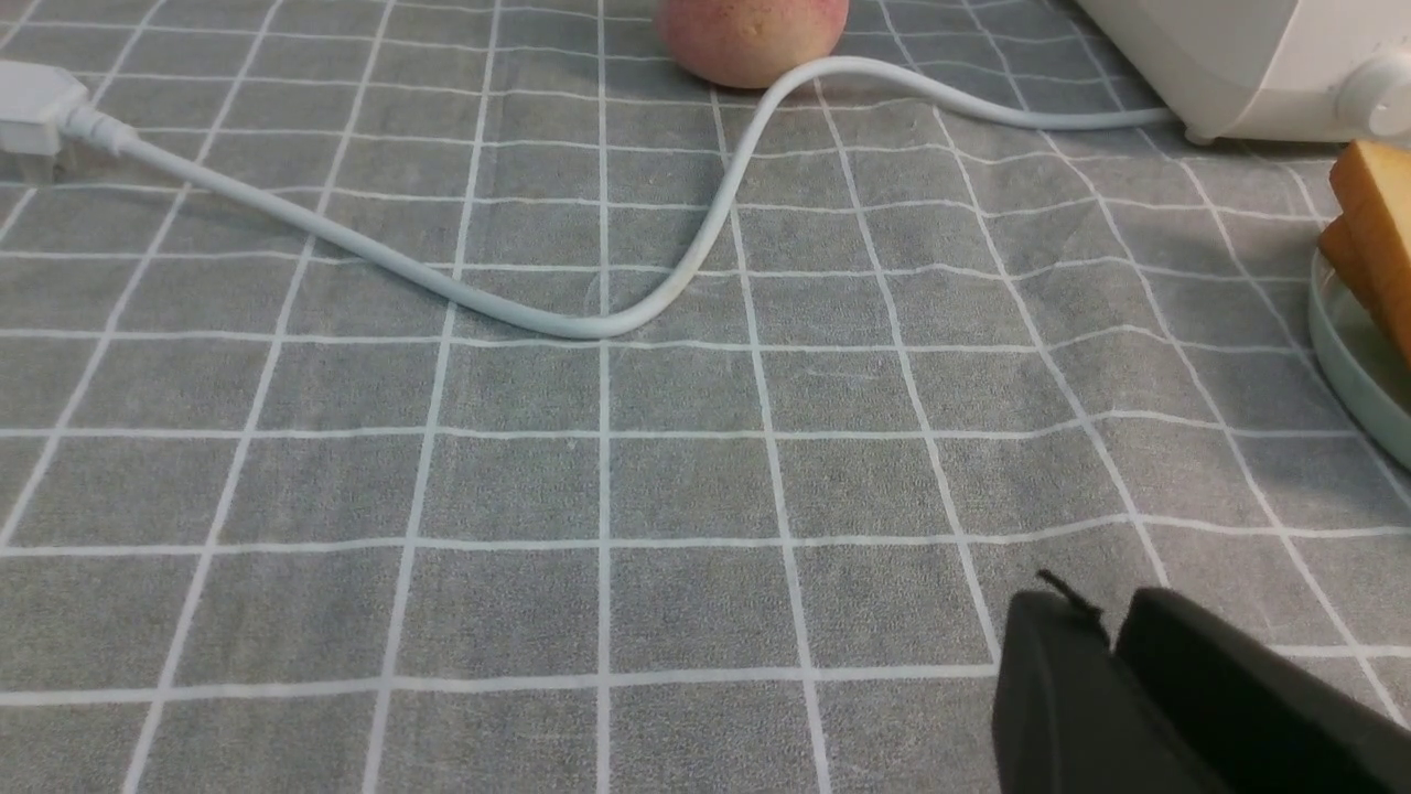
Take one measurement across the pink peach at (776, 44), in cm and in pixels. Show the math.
Physical span ≈ 7.0 cm
Edge pixels: (665, 44), (836, 44)
Span in pixels = 836 - 665 = 171 px
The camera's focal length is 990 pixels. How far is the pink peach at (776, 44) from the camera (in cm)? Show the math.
Depth = focal length × physical span / span in pixels = 990 × 7.0 / 171 = 40.5 cm
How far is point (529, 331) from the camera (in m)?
0.300
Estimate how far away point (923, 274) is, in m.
0.353
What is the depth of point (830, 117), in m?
0.419
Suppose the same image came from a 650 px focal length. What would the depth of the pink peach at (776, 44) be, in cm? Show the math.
Depth = focal length × physical span / span in pixels = 650 × 7.0 / 171 = 26.6 cm
